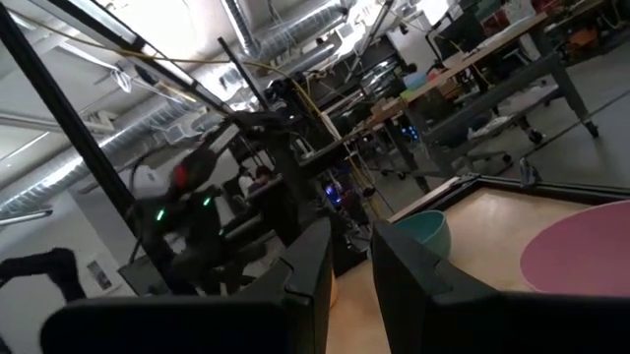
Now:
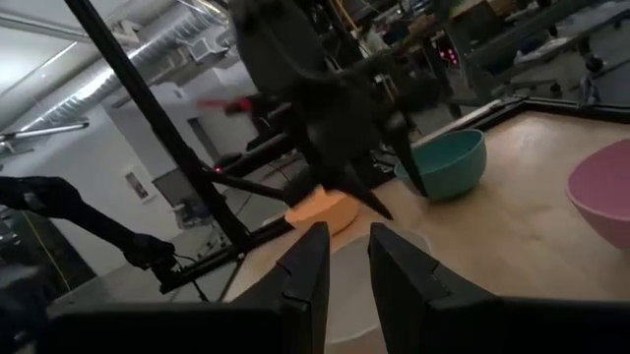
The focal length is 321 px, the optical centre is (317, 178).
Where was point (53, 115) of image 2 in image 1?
[13, 204]
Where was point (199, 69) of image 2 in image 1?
[173, 152]
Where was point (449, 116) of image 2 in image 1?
[417, 187]
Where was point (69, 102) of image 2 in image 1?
[33, 190]
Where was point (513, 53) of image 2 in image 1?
[465, 130]
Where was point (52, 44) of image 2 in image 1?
[23, 134]
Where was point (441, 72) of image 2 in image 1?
[404, 147]
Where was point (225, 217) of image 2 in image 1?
hidden
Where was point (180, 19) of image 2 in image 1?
[156, 108]
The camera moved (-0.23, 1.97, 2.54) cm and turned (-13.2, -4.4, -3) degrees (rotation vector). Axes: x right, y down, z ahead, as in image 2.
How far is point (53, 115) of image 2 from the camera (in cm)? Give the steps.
Same point in image 1: (13, 204)
Lens distortion: small
Without the rotation = (13, 204) rotated by (13.2, 4.4, 3) degrees = (54, 116)
Shift in x = 54 - 53 = 1 px, too small to triangulate
Depth by eye ≈ 375.9 cm
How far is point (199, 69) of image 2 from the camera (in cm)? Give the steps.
Same point in image 1: (173, 152)
Lens distortion: small
Without the rotation = (173, 152) rotated by (13.2, 4.4, 3) degrees = (199, 70)
Shift in y = 70 - 69 = 1 px, too small to triangulate
Depth by eye ≈ 443.0 cm
